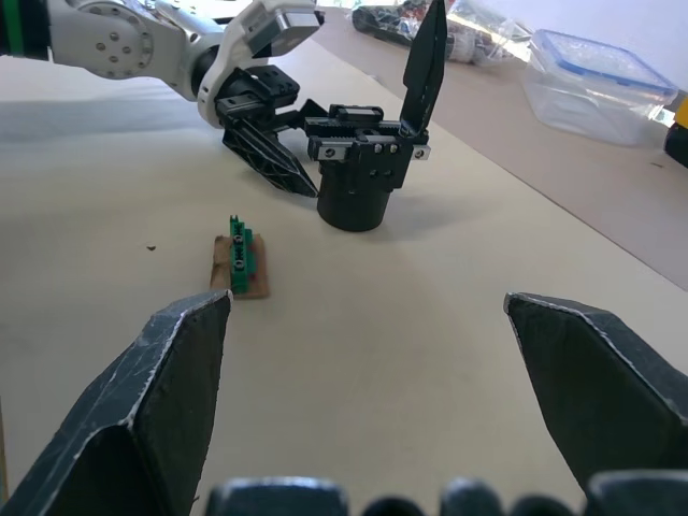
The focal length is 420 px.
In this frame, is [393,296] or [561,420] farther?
[393,296]

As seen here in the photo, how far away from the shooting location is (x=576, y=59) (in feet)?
1.683

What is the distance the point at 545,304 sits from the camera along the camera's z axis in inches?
3.42

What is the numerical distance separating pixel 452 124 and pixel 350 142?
277 mm

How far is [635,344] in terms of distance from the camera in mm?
69

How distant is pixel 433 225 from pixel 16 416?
255mm

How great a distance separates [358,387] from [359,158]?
12.3cm

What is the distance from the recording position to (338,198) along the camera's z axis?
266 mm

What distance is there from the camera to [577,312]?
0.078 m

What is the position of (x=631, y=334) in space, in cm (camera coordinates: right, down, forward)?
(4.8, 1.3, 7.1)

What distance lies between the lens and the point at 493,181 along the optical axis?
1.258ft

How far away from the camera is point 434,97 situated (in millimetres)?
234

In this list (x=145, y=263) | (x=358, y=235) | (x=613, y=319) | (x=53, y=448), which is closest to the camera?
(x=53, y=448)

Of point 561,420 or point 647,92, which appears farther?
point 647,92

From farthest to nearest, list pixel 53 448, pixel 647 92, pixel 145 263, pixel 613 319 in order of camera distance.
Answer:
1. pixel 647 92
2. pixel 145 263
3. pixel 613 319
4. pixel 53 448

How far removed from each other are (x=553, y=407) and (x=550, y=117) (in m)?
0.537

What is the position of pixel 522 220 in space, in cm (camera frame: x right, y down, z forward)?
(14.0, -2.9, 34.1)

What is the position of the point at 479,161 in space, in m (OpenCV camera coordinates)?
(0.127, -0.093, 0.411)

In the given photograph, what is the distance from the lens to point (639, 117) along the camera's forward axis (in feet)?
1.671

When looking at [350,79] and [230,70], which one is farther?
[350,79]

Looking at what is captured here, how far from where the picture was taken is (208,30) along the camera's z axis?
0.318 m

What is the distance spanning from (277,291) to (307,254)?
3.8 centimetres

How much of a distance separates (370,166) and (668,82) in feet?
1.579
